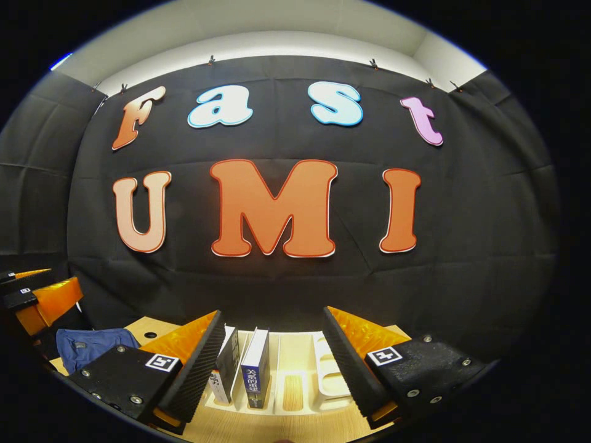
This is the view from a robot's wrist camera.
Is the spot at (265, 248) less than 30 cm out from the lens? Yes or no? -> no
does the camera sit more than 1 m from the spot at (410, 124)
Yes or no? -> no
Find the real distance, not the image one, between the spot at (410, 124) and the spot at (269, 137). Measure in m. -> 0.562 m
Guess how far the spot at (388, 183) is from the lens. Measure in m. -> 0.576 m
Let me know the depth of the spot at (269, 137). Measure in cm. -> 54.4 cm
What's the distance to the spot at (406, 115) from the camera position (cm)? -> 58.8 cm
